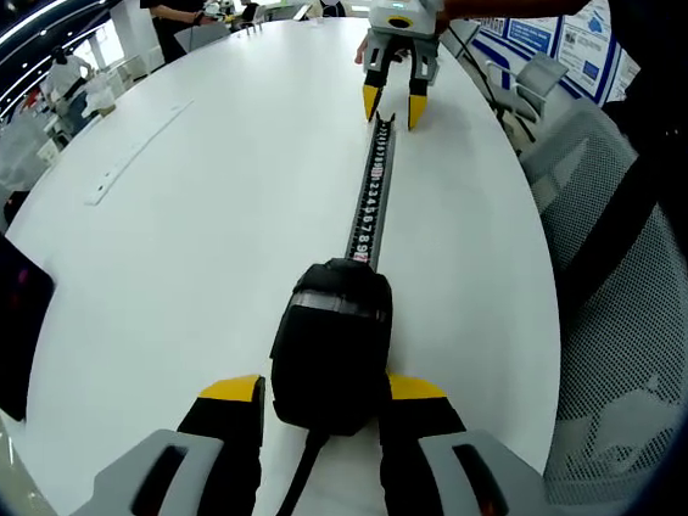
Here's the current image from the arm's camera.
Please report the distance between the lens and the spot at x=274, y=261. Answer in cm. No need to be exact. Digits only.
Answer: 21
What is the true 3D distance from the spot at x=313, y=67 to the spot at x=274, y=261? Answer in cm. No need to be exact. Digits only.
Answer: 51
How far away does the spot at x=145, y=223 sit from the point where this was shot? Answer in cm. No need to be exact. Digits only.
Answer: 23
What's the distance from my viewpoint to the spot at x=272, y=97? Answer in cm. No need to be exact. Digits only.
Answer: 37
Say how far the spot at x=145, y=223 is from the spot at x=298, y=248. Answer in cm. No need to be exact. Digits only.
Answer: 19
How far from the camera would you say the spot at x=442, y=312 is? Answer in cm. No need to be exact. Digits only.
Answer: 19
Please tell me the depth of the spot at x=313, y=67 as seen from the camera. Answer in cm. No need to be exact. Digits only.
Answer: 47
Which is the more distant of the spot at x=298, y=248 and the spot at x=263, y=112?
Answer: spot at x=263, y=112
